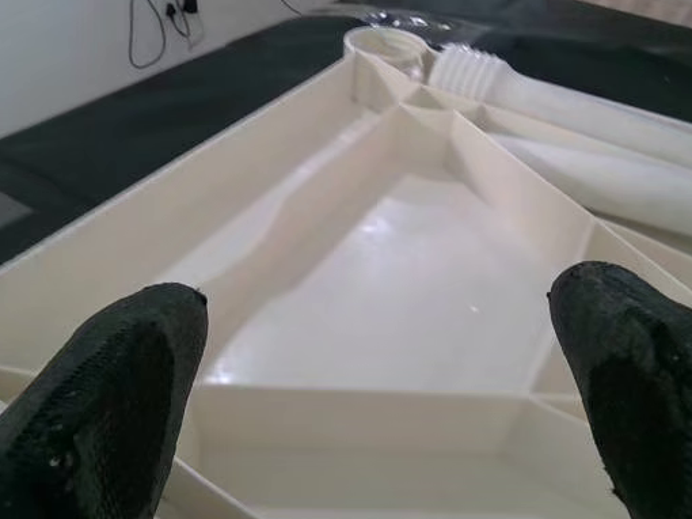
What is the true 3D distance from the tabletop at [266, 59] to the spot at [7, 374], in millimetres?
350mm.

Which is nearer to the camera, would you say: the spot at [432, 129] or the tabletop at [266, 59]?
The spot at [432, 129].

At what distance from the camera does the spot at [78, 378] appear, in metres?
0.068m.

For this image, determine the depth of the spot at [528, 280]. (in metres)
0.252m.

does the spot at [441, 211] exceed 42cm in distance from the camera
No.

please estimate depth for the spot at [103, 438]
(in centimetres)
6.8cm.

